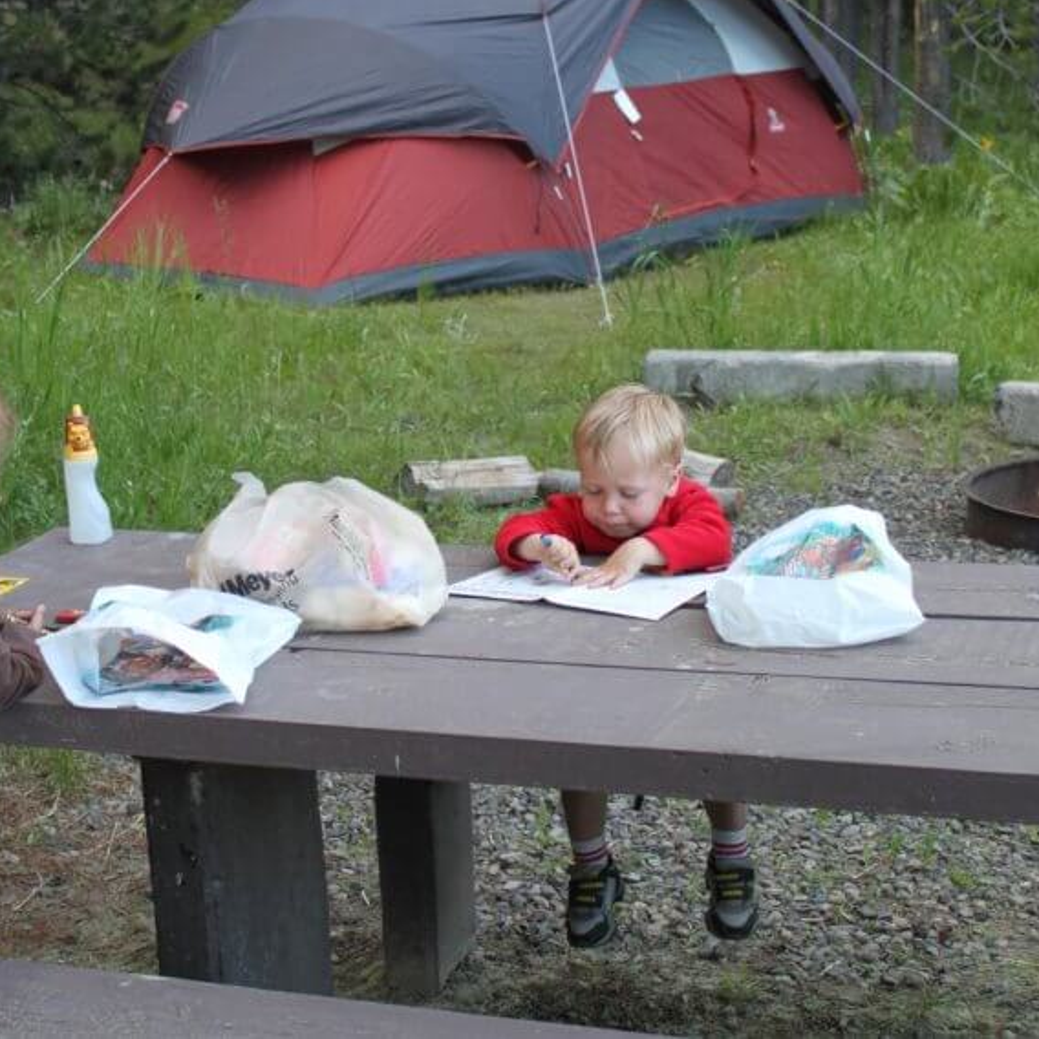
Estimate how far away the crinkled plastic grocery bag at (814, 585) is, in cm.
249.6
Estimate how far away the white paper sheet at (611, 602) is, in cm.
279.9
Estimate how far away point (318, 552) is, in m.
2.77
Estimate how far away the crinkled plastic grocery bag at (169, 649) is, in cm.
252.3
